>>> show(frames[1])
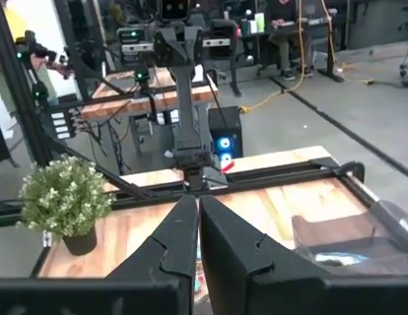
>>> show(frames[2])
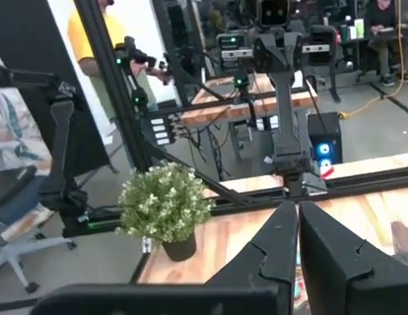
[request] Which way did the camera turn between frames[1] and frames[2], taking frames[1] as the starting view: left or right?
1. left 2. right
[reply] 1.
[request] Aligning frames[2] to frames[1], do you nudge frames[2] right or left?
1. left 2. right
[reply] 1.
